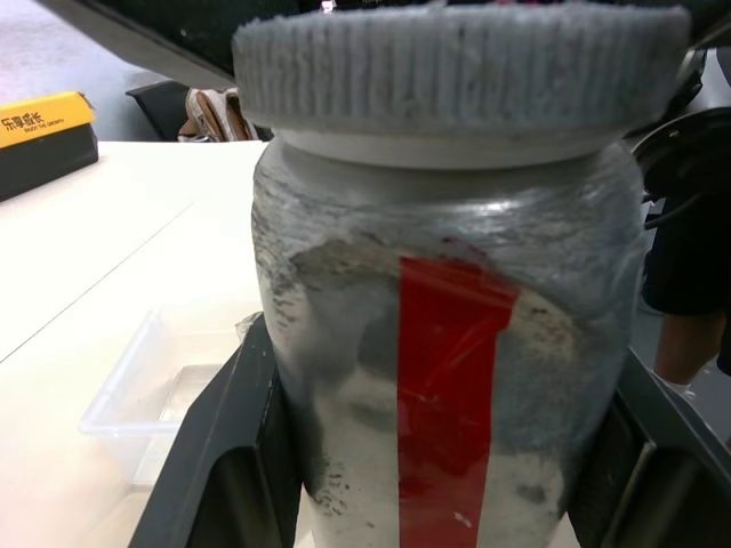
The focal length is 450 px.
**Camera distance of point <359, 291>? Roughly is fine.**
0.05 meters

**From the viewpoint of this shot, is point <282, 372> under 0.1 meters away? Reply YES or NO.**
YES

**Find the depth of the box at <155, 405>. Roughly is fine.**
0.25 meters

**Camera distance of point <260, 424>? Roughly is fine.**
0.06 meters

**So how far away from us is point <608, 470> in this picture? Roughly is fine.**
0.06 meters

